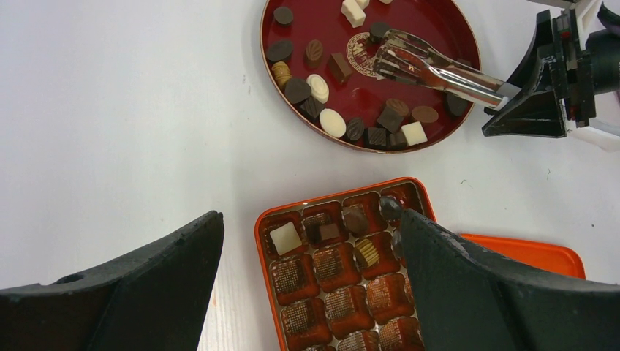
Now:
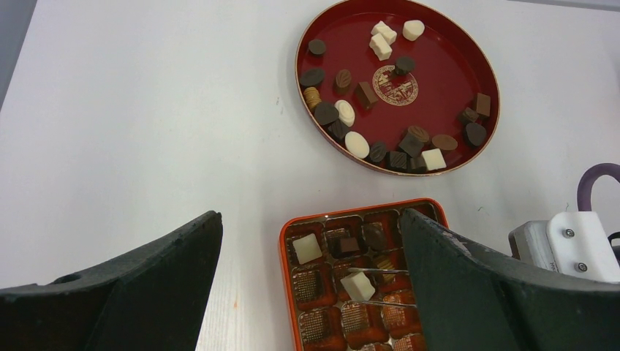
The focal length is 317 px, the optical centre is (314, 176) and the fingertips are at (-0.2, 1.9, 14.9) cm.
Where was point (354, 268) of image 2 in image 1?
[336, 255]
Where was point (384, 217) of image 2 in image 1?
[365, 199]
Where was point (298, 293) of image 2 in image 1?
[279, 284]
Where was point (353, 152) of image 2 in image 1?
[329, 131]
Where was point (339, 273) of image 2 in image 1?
[321, 261]
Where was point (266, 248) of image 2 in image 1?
[242, 241]
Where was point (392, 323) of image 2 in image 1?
[377, 306]
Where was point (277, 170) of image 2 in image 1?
[249, 156]
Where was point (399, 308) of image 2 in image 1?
[384, 291]
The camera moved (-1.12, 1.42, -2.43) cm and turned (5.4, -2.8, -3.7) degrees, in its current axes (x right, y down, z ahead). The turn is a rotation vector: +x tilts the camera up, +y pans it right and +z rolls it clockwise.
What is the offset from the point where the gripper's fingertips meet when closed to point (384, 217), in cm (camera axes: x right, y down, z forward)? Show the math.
In image 1: (365, 199)
Lens distortion: small
Without the rotation = (365, 199) rotated by (-5.4, 2.8, 3.7) degrees = (379, 234)
Disparity in y = 234 - 217 = 17 px
Pixels from centre = 234 - 176 = 58 px
Depth = (focal length * move down - pixels from centre * move ahead) / disparity = (317 * 1.42 - 58 * (-2.43)) / 17 = (450.14 - (-140.94)) / 17 = 591.08 / 17 = 34.8 cm
Right of the camera = (x - centre x) * depth / focal length = (384 - 314) * 34.8 / 317 = 7.7 cm
Down from the camera = (y - centre y) * depth / focal length = (217 - 176) * 34.8 / 317 = 4.5 cm
Offset = (right, down, depth) - fingertips = (7.7, 4.5, 34.8) - (-0.2, 1.9, 14.9) = (7.9, 2.6, 19.9) cm
Would closing now pinch that exact spot? no
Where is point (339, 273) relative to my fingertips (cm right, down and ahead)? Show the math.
In image 1: (321, 261)
Lens distortion: small
Without the rotation = (321, 261) rotated by (-5.4, 2.8, 3.7) degrees = (330, 295)
Disparity in y = 295 - 273 = 22 px
Pixels from centre = 295 - 176 = 119 px
Depth = (focal length * move down - pixels from centre * move ahead) / disparity = (317 * 1.42 - 119 * (-2.43)) / 22 = (450.14 - (-289.17)) / 22 = 739.31 / 22 = 33.6 cm
Right of the camera = (x - centre x) * depth / focal length = (339 - 314) * 33.6 / 317 = 2.6 cm
Down from the camera = (y - centre y) * depth / focal length = (273 - 176) * 33.6 / 317 = 10.3 cm
Offset = (right, down, depth) - fingertips = (2.6, 10.3, 33.6) - (-0.2, 1.9, 14.9) = (2.8, 8.4, 18.7) cm
Would closing now pinch that exact spot? no
